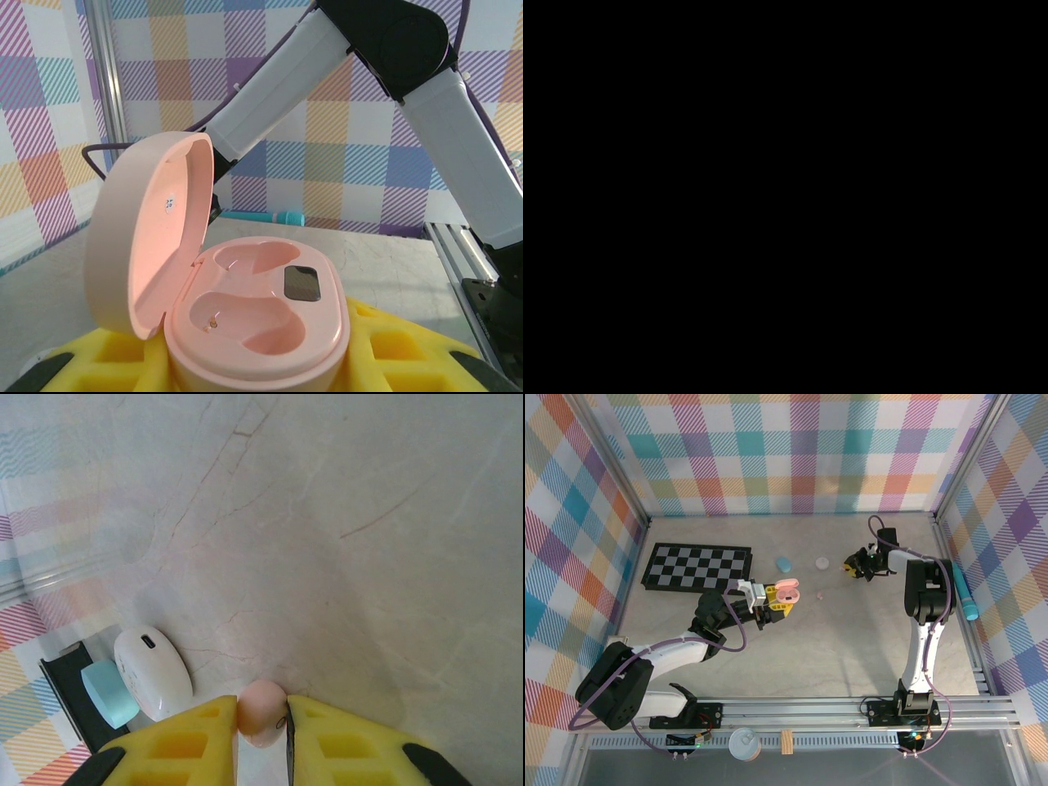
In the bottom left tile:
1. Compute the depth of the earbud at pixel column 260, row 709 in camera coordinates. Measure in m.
0.088 m
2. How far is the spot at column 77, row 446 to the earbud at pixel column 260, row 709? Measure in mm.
134 mm
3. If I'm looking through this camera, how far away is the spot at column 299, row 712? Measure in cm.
7.7 cm
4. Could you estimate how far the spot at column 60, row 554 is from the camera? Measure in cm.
25.8 cm
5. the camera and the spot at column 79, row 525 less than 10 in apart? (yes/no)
yes
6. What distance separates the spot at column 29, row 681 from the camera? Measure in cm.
70.7 cm
